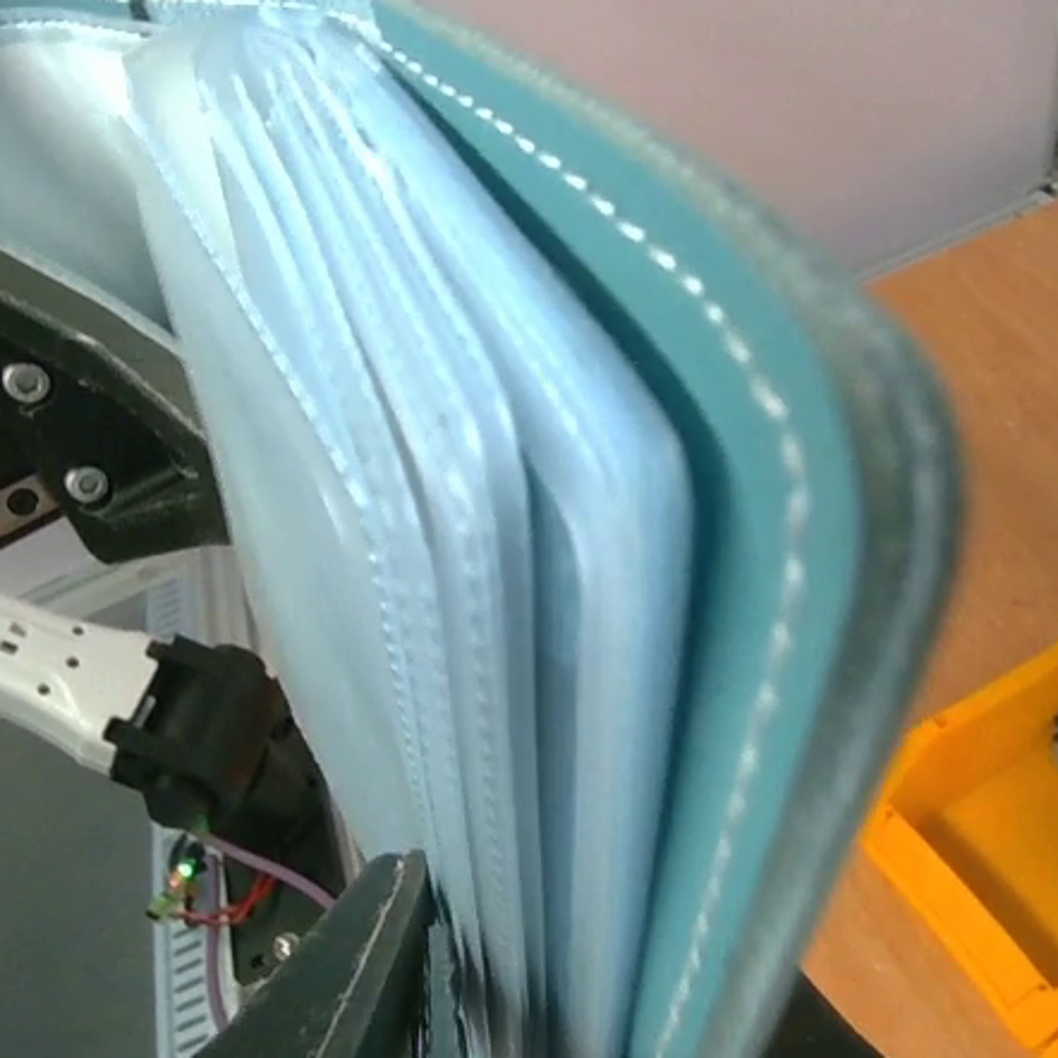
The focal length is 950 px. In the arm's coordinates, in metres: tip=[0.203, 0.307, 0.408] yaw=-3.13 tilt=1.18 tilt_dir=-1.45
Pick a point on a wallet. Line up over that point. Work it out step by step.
Wallet: at (590, 472)
Spot straight below the gripper: (537, 901)
Gap right in the image ≈ 0.016 m
Gap up in the image ≈ 0.008 m
Image right, in the arm's axes = (cos(yaw), sin(yaw)) = (cos(-3.13), sin(-3.13)) = (-1.000, -0.012)
Image up, in the arm's axes = (-sin(yaw), cos(yaw)) = (0.012, -1.000)
Move = gap right * image right + gap up * image up = 0.016 * (-1.000, -0.012) + 0.008 * (0.012, -1.000) = (-0.016, -0.008) m
New position = tip + move = (0.203, 0.307) + (-0.016, -0.008) = (0.187, 0.299) m
Length of the move = sqrt((-0.016)^2 + (-0.008)^2) = 0.018 m
Lined up to begin with (within 0.02 m)? 0.018 < 0.02, so yes
